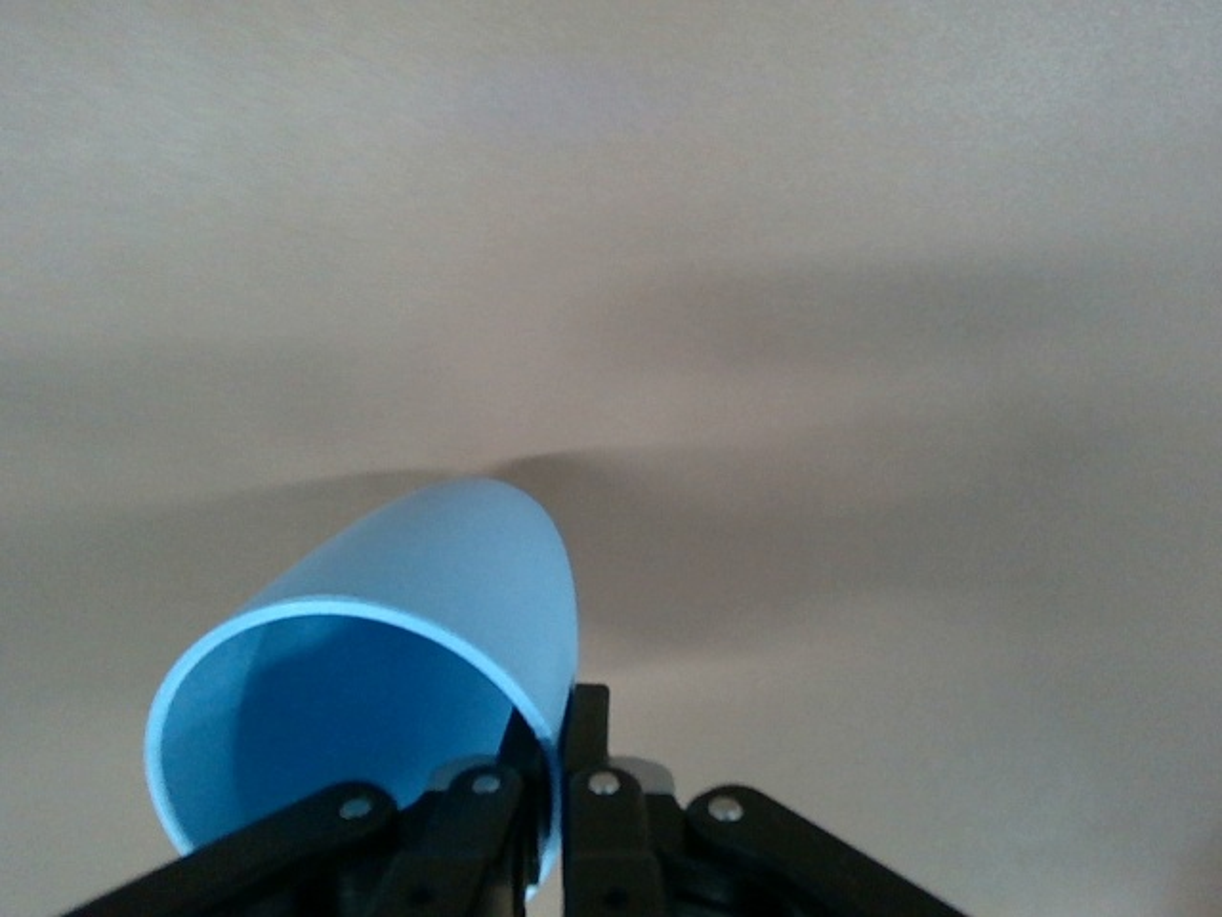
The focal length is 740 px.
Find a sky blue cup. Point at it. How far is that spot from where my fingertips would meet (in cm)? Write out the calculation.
Where the fingertips would meet: pixel (567, 730), depth ≈ 16.4 cm
Sky blue cup: pixel (379, 667), depth ≈ 21.1 cm
Ahead = object depth − fingertip depth = 21.1 − 16.4 = 4.7 cm
Right of the fingertips ≈ -5.7 cm
Down from the fingertips ≈ -0.1 cm
Straight-line distance = √(ahead² + right² + down²) = √(4.7² + (-5.7)² + (-0.1)²) = 7.4 cm
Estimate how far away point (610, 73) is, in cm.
21.4
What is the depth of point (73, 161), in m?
0.216
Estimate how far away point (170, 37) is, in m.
0.206
